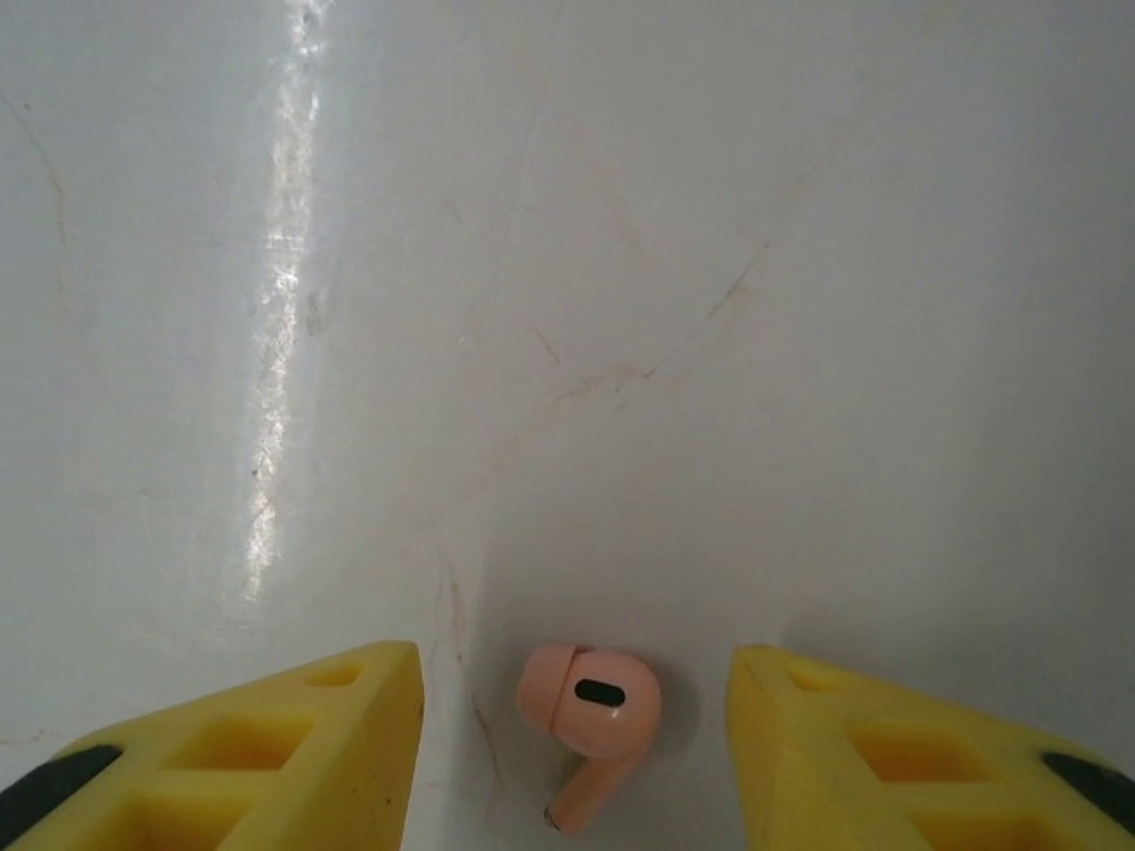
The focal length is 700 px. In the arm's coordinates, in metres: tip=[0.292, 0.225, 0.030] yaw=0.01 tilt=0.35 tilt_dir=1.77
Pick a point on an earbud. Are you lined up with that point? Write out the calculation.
Earbud: at (596, 699)
Going straight down, the gripper lands at: (578, 643)
Gap right in the picture ≈ 0.003 m
Gap up in the picture ≈ -0.007 m
Picture right, in the arm's axes = (cos(yaw), sin(yaw)) = (cos(0.01), sin(0.01)) = (1.000, 0.010)
Picture up, in the arm's axes = (-sin(yaw), cos(yaw)) = (-0.010, 1.000)
Move = gap right × picture right + gap up × picture up = 0.003 × (1.000, 0.010) + (-0.007) × (-0.010, 1.000) = (0.003, -0.007) m
Goal = tip + move = (0.292, 0.225) + (0.003, -0.007) = (0.295, 0.218) m
Length of the move = √(0.003² + (-0.007)²) = 0.008 m
Lined up (within 0.02 m)? 0.008 < 0.02, so yes
